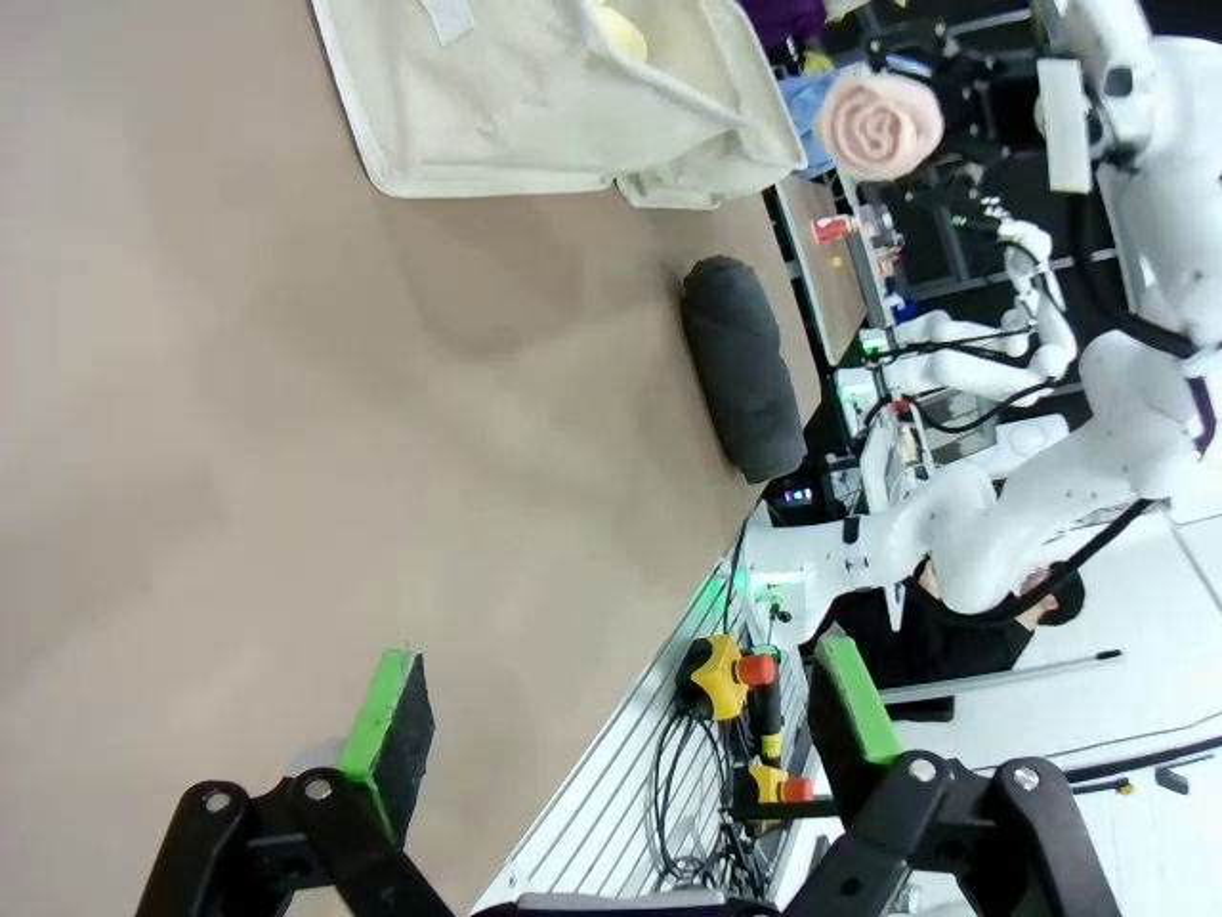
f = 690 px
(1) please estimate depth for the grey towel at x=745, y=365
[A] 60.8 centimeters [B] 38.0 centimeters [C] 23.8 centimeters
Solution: [A] 60.8 centimeters
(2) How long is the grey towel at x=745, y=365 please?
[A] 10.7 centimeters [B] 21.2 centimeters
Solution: [B] 21.2 centimeters
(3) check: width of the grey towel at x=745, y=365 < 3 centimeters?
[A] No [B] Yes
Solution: [A] No
